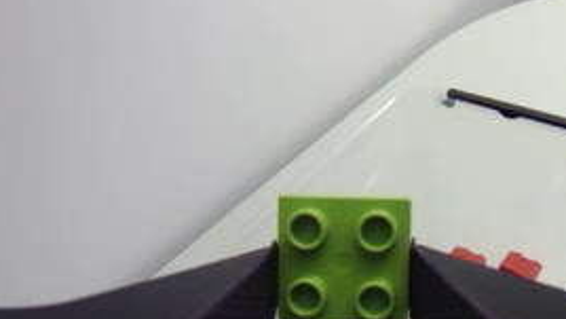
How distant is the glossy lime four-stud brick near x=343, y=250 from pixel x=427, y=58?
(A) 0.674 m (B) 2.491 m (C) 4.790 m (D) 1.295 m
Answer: A
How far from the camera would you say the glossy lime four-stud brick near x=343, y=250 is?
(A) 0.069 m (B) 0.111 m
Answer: B
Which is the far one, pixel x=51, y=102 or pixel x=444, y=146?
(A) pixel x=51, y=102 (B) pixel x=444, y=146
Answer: A
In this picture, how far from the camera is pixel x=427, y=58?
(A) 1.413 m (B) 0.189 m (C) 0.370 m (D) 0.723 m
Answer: D
